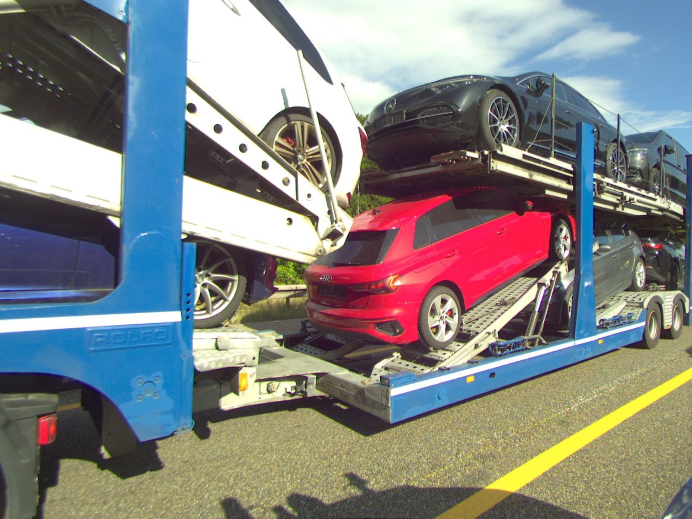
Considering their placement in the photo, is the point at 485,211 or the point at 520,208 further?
the point at 520,208

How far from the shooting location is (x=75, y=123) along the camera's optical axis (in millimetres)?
2296

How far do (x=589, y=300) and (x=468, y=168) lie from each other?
7.67ft

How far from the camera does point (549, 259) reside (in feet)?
19.4

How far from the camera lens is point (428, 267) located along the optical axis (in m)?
4.27

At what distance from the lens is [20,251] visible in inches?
87.2

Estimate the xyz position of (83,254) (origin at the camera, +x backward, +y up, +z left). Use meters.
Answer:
(-2.38, 0.03, 1.41)

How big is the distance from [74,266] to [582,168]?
546cm

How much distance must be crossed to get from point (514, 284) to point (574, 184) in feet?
4.74

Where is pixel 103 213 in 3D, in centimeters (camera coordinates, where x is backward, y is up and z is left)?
(-244, 25, 134)

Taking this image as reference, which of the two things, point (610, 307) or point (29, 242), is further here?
point (610, 307)

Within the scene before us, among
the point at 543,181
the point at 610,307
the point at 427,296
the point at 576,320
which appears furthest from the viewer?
the point at 610,307

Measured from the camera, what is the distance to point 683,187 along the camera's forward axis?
8.78 m

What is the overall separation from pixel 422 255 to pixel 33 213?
315cm

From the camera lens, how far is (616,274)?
6746 mm

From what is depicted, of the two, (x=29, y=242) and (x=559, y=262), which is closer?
(x=29, y=242)

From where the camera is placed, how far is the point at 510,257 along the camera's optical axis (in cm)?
509

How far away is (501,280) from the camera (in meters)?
4.97

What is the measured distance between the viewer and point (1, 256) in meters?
2.16

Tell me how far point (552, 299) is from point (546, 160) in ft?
5.39

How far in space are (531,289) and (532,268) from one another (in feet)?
2.87

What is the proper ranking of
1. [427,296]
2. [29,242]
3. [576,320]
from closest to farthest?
1. [29,242]
2. [427,296]
3. [576,320]

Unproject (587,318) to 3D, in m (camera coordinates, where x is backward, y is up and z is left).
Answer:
(-5.30, -0.72, -3.06)
